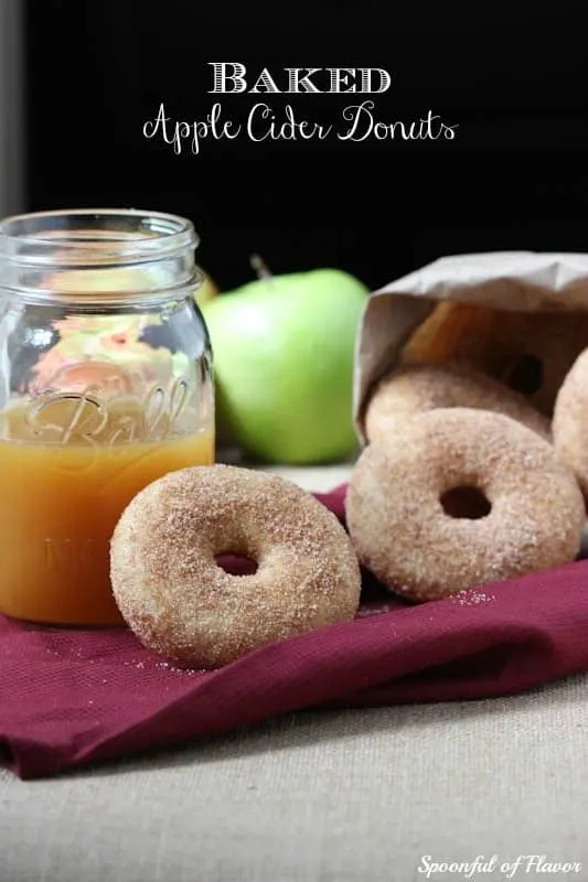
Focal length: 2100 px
The estimated distance from the green apple seen at 287,364 to the cinnamon sugar donut seen at 212,595 is 10.3 inches.
From the lens, the cinnamon sugar donut seen at 212,595 is about 23.8 inches away.
The surface at 18,329 and the surface at 303,203 are 16.7 inches apart.
The distance between the lens and the surface at 243,107 is 39.9 inches.
Relative to the camera, the green apple sits at a depth of 33.6 inches.
From the viewpoint of this photo, the surface at 303,203 is 42.0 inches away.
